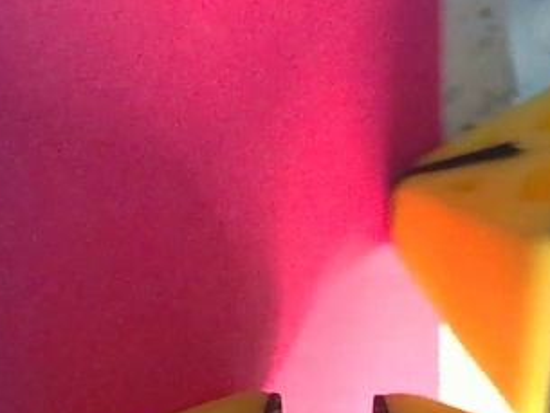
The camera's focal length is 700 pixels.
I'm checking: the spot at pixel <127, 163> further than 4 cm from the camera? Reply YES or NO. YES
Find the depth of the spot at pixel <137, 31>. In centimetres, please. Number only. 8.3
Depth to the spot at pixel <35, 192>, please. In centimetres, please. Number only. 8.2
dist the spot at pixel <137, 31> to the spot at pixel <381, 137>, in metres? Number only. 0.045
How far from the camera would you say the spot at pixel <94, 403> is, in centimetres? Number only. 9.6
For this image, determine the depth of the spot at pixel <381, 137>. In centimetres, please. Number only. 11.2
